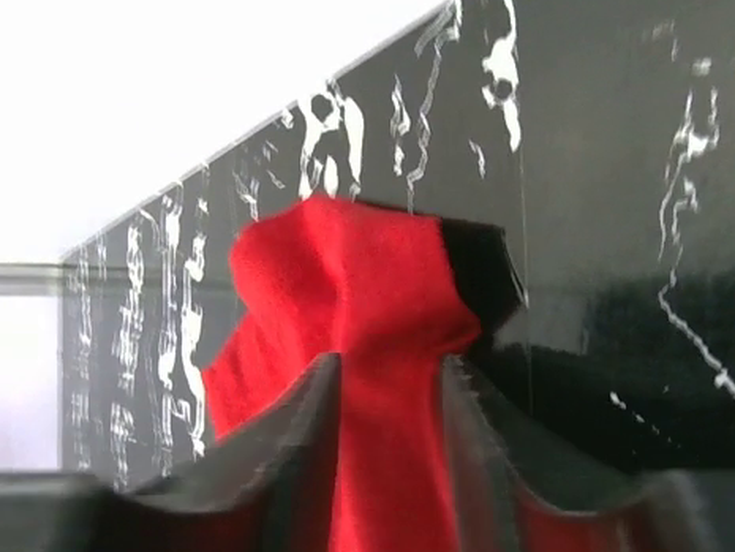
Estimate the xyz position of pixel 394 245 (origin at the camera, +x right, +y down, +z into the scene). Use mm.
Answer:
(7, -8, 159)

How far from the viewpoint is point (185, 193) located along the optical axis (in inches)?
13.00

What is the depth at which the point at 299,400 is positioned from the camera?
114mm

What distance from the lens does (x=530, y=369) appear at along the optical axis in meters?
0.14

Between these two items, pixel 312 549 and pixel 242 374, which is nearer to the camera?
pixel 312 549

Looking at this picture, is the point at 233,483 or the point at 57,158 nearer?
the point at 233,483

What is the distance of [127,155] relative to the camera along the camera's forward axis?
0.30m

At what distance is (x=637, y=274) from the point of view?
0.12 metres

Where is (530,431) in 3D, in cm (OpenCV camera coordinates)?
(2.6, 2.4, 9.5)

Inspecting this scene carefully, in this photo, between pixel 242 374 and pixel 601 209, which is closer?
pixel 601 209

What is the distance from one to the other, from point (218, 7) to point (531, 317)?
12.0 cm

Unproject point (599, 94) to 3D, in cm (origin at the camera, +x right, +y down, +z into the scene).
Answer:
(4.7, -3.7, 12.4)

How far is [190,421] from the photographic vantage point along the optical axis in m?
0.31

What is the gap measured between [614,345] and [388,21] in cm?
11.3

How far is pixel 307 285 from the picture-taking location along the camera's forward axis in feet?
0.63

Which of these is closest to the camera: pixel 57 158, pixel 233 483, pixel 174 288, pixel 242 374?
pixel 233 483

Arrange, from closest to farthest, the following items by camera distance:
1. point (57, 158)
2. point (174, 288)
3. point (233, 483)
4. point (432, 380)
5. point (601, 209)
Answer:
point (233, 483) → point (601, 209) → point (432, 380) → point (57, 158) → point (174, 288)

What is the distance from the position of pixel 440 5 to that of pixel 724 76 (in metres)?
0.09

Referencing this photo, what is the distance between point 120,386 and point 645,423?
1.260 ft

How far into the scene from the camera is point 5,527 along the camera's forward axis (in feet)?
0.11

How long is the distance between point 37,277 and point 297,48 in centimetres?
56.1

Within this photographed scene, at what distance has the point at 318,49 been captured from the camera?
0.643 ft

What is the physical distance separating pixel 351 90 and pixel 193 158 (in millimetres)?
131
